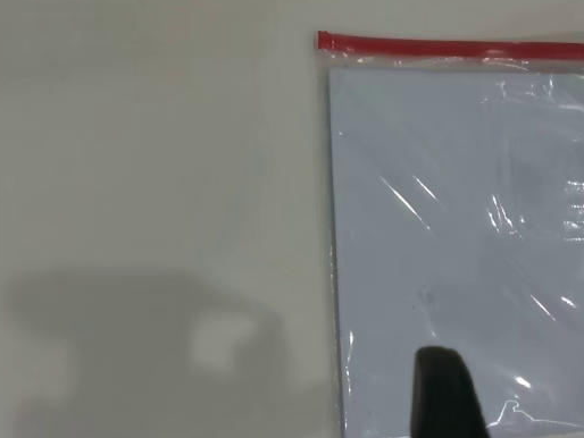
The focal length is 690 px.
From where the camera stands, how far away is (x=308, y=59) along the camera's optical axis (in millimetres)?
410

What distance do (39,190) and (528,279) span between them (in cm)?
28.4

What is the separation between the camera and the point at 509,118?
43.0 centimetres

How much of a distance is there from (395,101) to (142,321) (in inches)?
7.64

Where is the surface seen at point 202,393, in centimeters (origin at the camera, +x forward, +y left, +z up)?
(37.4, 4.8, -9.4)

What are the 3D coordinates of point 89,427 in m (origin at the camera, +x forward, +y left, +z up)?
(0.360, 0.103, -0.107)

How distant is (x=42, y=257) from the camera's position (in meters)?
0.368

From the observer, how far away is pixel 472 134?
0.425 m

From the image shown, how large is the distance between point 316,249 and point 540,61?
0.615 ft

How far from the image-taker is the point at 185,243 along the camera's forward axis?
0.383 m

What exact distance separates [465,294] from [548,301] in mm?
54

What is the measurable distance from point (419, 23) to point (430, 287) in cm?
16.1

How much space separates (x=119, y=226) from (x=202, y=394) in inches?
3.96

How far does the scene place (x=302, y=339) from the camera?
388 mm

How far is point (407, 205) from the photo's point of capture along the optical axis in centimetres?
41.1

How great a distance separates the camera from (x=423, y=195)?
1.356ft

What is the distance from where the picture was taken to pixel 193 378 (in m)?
0.374

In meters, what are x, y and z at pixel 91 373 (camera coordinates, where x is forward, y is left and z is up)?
(0.364, 0.103, -0.080)
